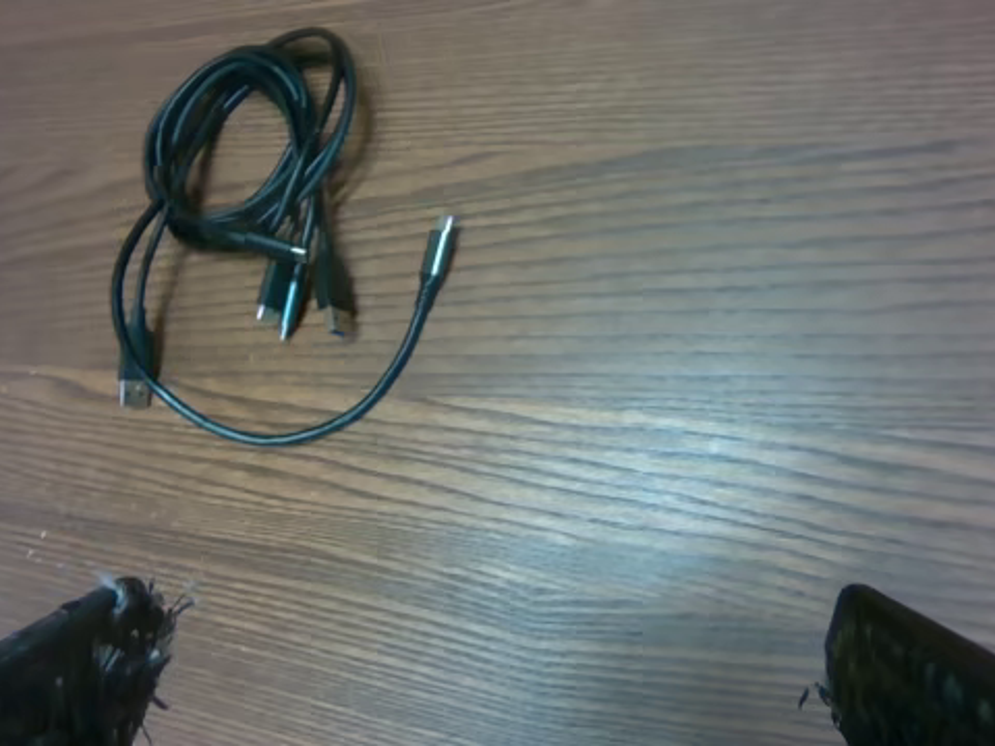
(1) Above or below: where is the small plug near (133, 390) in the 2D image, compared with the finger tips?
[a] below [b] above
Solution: b
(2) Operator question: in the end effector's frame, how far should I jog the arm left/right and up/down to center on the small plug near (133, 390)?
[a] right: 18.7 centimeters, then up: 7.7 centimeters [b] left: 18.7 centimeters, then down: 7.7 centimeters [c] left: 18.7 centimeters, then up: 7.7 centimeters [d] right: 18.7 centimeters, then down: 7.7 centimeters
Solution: b
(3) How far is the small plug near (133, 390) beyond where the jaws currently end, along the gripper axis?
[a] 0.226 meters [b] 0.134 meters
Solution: a
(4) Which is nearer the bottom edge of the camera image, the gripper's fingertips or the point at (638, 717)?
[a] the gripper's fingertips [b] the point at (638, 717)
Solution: b
